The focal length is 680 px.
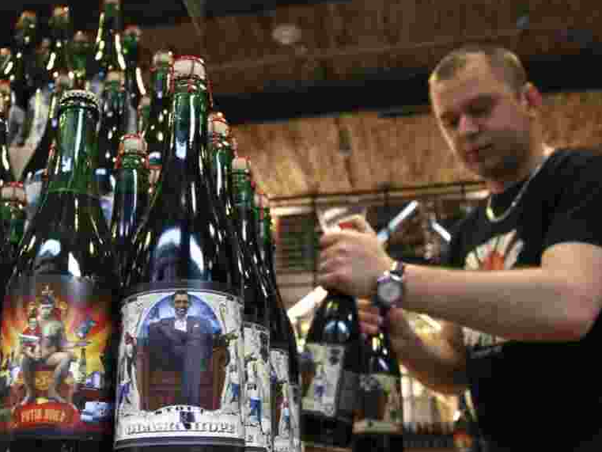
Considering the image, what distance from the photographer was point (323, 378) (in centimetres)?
103

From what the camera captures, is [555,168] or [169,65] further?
[555,168]

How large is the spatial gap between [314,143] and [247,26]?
153 cm

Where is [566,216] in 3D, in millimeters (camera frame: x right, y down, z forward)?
(488, -18, 1289)

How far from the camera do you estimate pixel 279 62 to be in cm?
403

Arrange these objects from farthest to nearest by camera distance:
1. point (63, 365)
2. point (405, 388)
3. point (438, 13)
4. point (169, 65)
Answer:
point (405, 388)
point (438, 13)
point (169, 65)
point (63, 365)

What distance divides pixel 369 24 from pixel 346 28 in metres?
0.13

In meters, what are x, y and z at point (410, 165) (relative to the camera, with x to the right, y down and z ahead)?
(0.87, -0.48, 5.47)

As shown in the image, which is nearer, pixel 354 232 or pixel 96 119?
pixel 96 119

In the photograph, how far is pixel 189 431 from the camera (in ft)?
1.68

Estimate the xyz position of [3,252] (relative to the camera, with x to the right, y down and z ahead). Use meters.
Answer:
(-0.31, 0.03, 0.71)

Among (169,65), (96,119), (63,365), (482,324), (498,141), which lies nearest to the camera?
(63,365)

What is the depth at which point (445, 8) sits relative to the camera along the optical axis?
11.5 feet

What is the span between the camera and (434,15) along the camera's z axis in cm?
359

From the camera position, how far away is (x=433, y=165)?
18.0 ft

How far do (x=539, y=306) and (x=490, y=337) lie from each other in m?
0.20

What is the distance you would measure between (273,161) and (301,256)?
1.24m

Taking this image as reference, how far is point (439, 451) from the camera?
150 inches

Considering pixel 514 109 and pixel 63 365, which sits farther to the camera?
pixel 514 109

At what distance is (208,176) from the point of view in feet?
2.47

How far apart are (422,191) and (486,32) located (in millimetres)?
2283

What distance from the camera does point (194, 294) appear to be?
0.55 meters

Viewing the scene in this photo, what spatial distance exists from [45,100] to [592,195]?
98 cm
